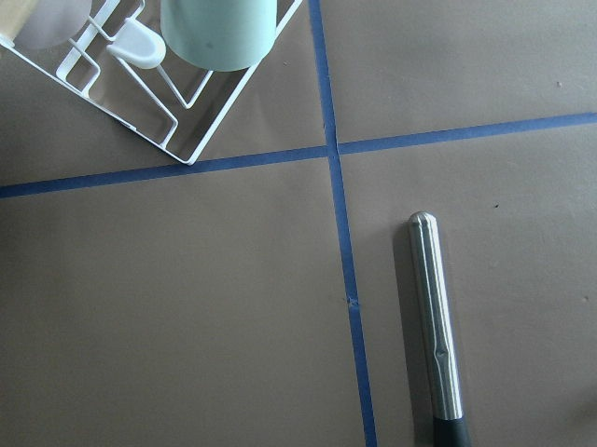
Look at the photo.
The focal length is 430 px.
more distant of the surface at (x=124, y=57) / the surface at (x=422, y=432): the surface at (x=422, y=432)
